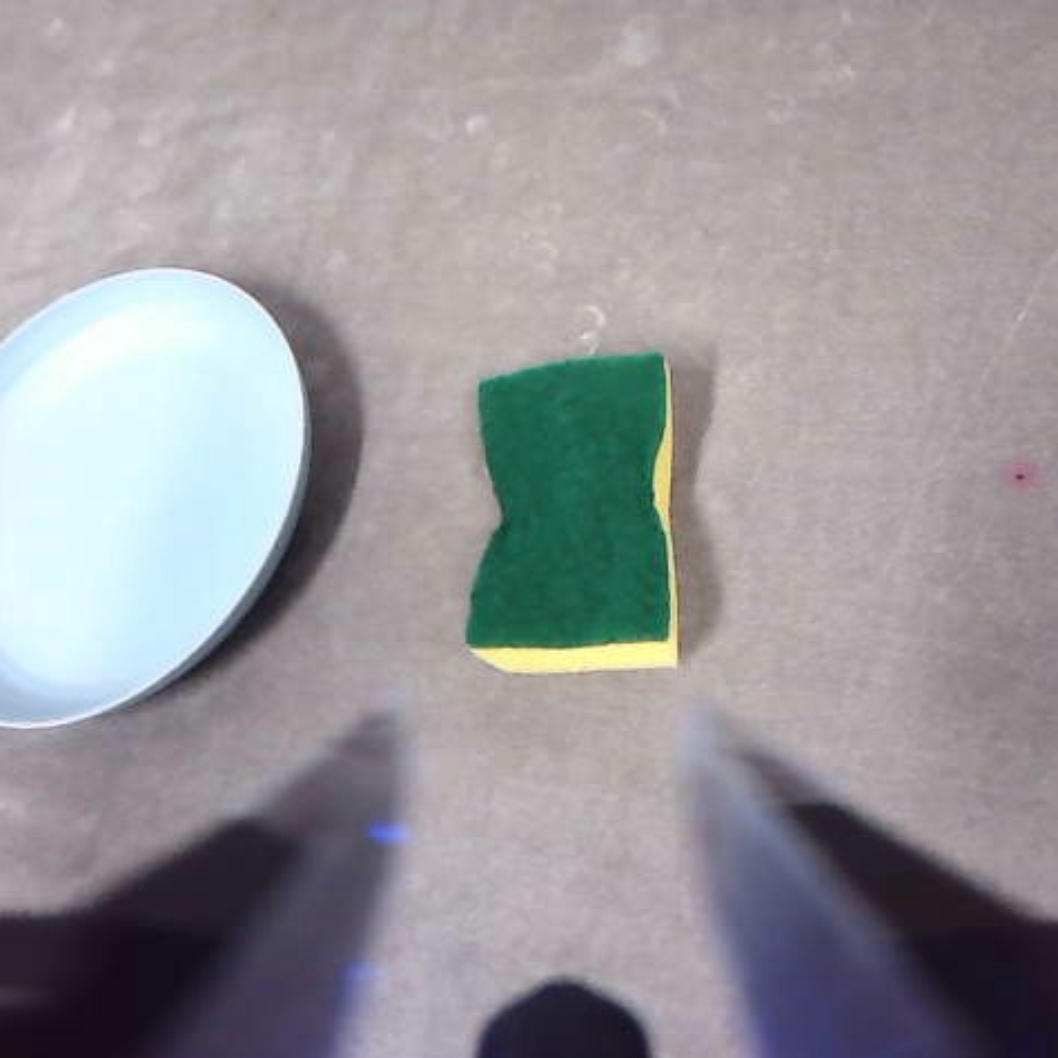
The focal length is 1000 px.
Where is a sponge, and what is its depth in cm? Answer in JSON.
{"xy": [575, 513], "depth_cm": 32.0}
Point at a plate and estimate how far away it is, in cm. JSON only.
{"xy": [103, 495], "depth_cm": 43.1}
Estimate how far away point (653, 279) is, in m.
0.380
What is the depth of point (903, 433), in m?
0.327
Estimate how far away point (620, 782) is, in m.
0.320
